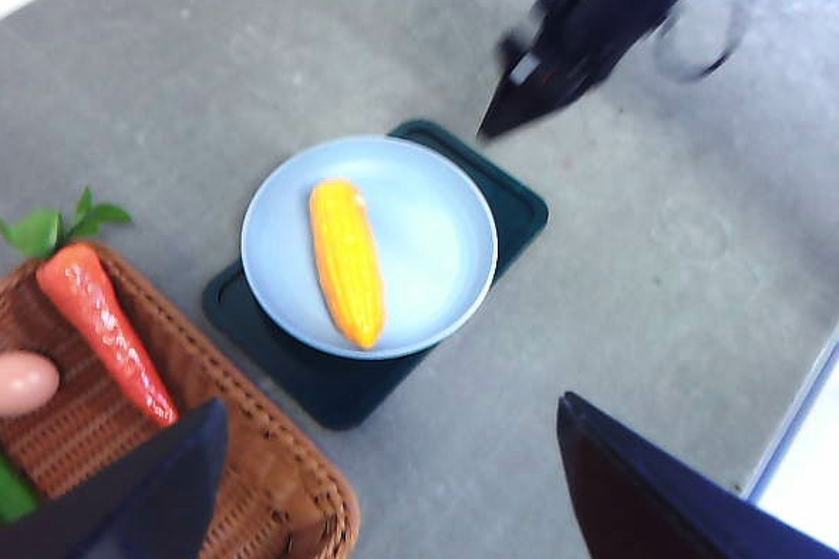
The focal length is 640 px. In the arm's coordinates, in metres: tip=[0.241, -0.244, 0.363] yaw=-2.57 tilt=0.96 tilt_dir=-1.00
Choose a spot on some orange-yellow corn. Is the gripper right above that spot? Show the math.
Orange-yellow corn: pixel (349, 262)
Going straight down, the gripper lands: below the picture
Error right in the picture: about -0.036 m
Error up in the picture: about 0.231 m
Picture right, in the arm's axes = (cos(yaw), sin(yaw)) = (cos(-2.57), sin(-2.57)) = (-0.841, -0.541)
Picture up, in the arm's axes = (-sin(yaw), cos(yaw)) = (0.541, -0.841)
Move = error right * picture right + error up * picture up = -0.036 * (-0.841, -0.541) + 0.231 * (0.541, -0.841) = (0.155, -0.175) m
New position = tip + move = (0.241, -0.244) + (0.155, -0.175) = (0.396, -0.419) m
Distance to move = sqrt(0.155^2 + (-0.175)^2) = 0.234 m
Lined up (within 0.02 m)? 0.234 >= 0.02, so no
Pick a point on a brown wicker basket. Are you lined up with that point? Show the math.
Brown wicker basket: pixel (101, 450)
Going straight down, the gripper lands: below the picture
Error right in the picture: about -0.202 m
Error up in the picture: about 0.099 m
Picture right, in the arm's axes = (cos(yaw), sin(yaw)) = (cos(-2.57), sin(-2.57)) = (-0.841, -0.541)
Picture up, in the arm's axes = (-sin(yaw), cos(yaw)) = (0.541, -0.841)
Move = error right * picture right + error up * picture up = -0.202 * (-0.841, -0.541) + 0.099 * (0.541, -0.841) = (0.223, 0.026) m
New position = tip + move = (0.241, -0.244) + (0.223, 0.026) = (0.464, -0.218) m
Distance to move = sqrt(0.223^2 + 0.026^2) = 0.225 m
Lined up (within 0.02 m)? 0.225 >= 0.02, so no
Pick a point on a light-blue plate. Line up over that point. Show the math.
Light-blue plate: pixel (441, 221)
Going straight down, the gripper lands: below the picture
Error right in the picture: about 0.040 m
Error up in the picture: about 0.294 m
Picture right, in the arm's axes = (cos(yaw), sin(yaw)) = (cos(-2.57), sin(-2.57)) = (-0.841, -0.541)
Picture up, in the arm's axes = (-sin(yaw), cos(yaw)) = (0.541, -0.841)
Move = error right * picture right + error up * picture up = 0.040 * (-0.841, -0.541) + 0.294 * (0.541, -0.841) = (0.125, -0.269) m
New position = tip + move = (0.241, -0.244) + (0.125, -0.269) = (0.366, -0.513) m
Distance to move = sqrt(0.125^2 + (-0.269)^2) = 0.297 m
Lined up before the move (within 0.02 m)? 0.297 >= 0.02, so no
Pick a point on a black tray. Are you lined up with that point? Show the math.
Black tray: pixel (343, 393)
Going straight down, the gripper lands: below the picture
Error right in the picture: about -0.039 m
Error up in the picture: about 0.142 m
Picture right, in the arm's axes = (cos(yaw), sin(yaw)) = (cos(-2.57), sin(-2.57)) = (-0.841, -0.541)
Picture up, in the arm's axes = (-sin(yaw), cos(yaw)) = (0.541, -0.841)
Move = error right * picture right + error up * picture up = -0.039 * (-0.841, -0.541) + 0.142 * (0.541, -0.841) = (0.110, -0.098) m
New position = tip + move = (0.241, -0.244) + (0.110, -0.098) = (0.351, -0.342) m
Distance to move = sqrt(0.110^2 + (-0.098)^2) = 0.147 m
Lined up (within 0.02 m)? 0.147 >= 0.02, so no
